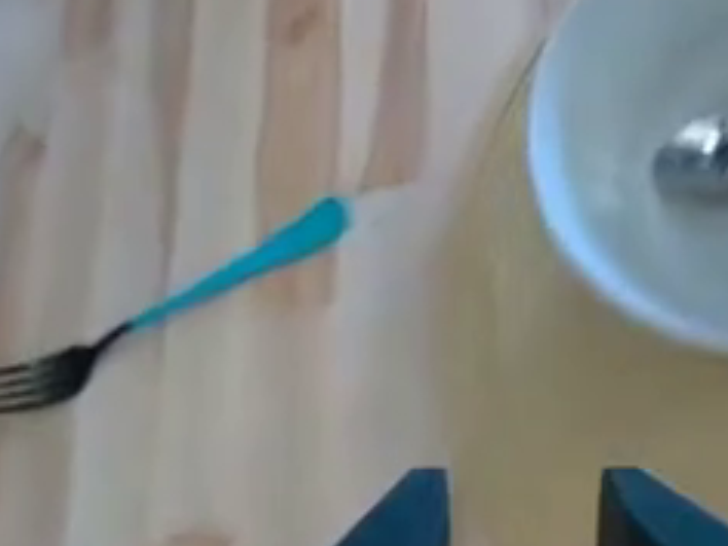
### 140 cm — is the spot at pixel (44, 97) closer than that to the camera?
yep

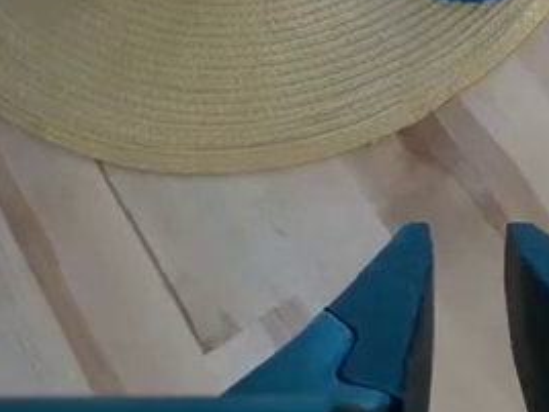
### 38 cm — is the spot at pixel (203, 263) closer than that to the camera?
yep

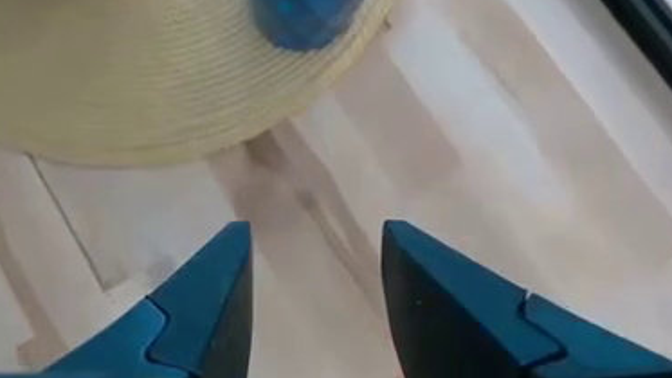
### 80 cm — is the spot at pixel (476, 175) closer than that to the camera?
yep

